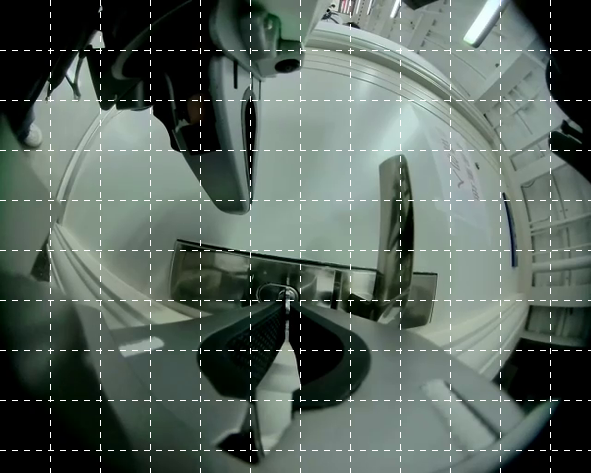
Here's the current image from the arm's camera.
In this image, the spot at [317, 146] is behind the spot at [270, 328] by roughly 87 millimeters.
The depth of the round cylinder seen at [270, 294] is 119 millimeters.
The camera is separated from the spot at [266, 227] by 143 millimeters.
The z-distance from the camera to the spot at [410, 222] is 72 millimeters.
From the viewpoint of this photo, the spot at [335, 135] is 169 millimeters away.
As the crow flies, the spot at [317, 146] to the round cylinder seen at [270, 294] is 183 millimeters.
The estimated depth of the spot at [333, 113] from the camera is 178 millimeters.
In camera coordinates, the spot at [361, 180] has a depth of 157 millimeters.
